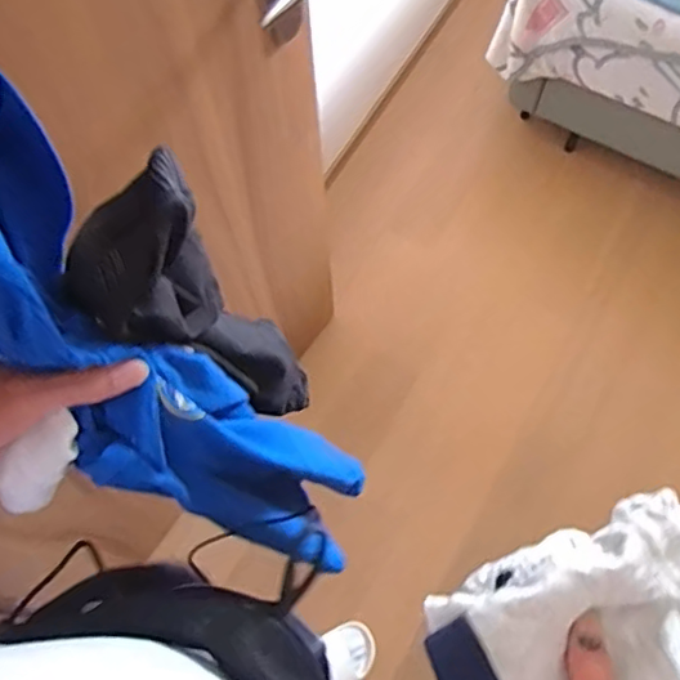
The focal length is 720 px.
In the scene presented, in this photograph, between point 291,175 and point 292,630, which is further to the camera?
point 291,175

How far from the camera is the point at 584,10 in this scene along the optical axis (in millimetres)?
1411

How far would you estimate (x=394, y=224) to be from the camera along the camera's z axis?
1757mm

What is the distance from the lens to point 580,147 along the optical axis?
1.825 metres

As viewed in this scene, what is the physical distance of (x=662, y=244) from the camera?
1.743m

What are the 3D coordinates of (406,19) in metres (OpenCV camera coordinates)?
(0.166, -0.799, 1.806)

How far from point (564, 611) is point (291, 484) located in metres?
0.281

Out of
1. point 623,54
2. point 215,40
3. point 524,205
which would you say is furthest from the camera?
point 524,205

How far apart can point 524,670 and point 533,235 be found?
4.962ft

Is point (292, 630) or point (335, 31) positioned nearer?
point (292, 630)

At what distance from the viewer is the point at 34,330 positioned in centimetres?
36.8

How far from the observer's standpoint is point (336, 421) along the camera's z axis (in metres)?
1.572

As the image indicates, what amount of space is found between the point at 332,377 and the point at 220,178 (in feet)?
2.353

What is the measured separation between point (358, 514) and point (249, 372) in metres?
0.918

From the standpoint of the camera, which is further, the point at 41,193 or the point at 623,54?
the point at 623,54

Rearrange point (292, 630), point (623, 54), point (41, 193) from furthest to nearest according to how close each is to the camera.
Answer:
point (623, 54)
point (292, 630)
point (41, 193)

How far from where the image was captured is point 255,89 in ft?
2.928

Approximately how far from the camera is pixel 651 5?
1336 mm

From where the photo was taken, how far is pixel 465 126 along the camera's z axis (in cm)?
187.4

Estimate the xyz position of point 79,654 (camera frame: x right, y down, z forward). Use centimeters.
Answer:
(-15.2, 18.4, 42.3)

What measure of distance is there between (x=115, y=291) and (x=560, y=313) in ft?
4.714

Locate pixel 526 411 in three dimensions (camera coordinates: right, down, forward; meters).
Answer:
(0.403, 0.155, 1.567)

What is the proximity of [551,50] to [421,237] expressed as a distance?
495mm
